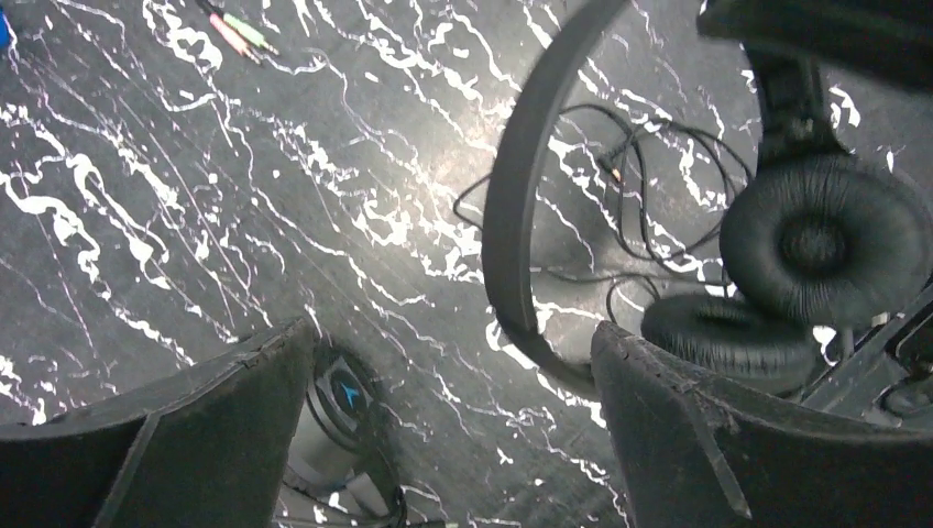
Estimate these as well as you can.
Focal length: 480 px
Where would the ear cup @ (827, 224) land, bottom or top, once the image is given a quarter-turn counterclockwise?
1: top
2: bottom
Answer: 1
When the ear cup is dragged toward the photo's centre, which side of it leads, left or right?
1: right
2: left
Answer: 2
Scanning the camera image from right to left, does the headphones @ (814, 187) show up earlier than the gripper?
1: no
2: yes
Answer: 2
